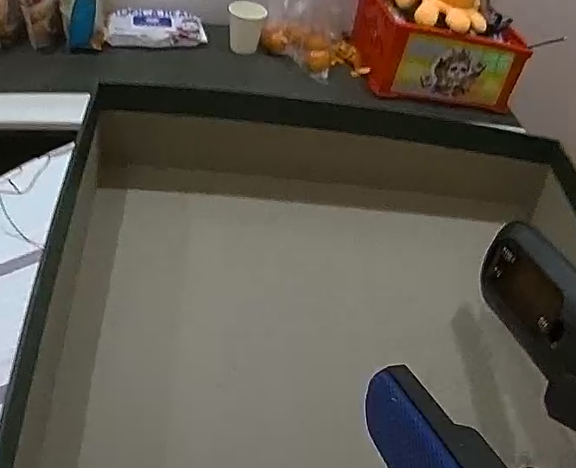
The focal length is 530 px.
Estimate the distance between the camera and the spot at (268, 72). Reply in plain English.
Somewhere near 38.8in.

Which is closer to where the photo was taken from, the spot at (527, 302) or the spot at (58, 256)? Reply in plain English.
It's the spot at (58, 256).

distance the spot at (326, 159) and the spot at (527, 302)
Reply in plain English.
It comes to 5.3in.

